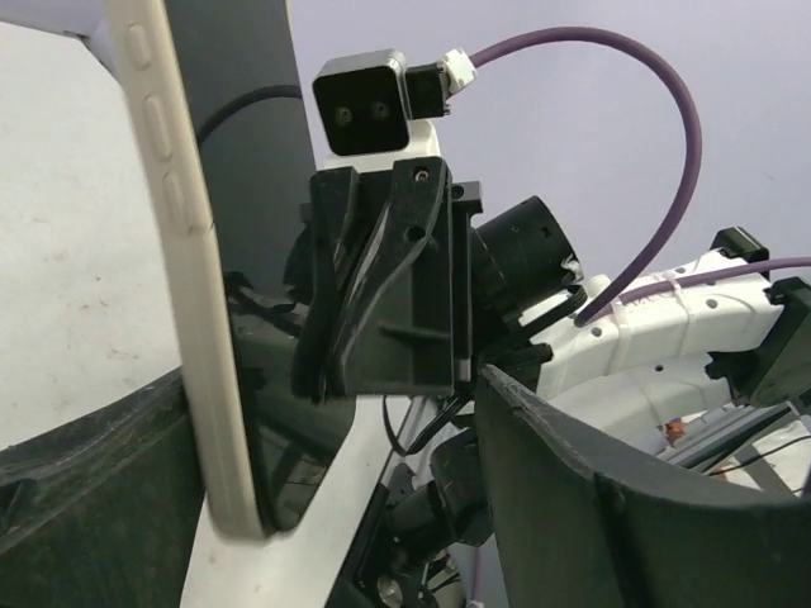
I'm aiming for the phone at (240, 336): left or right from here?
Going by the photo, left.

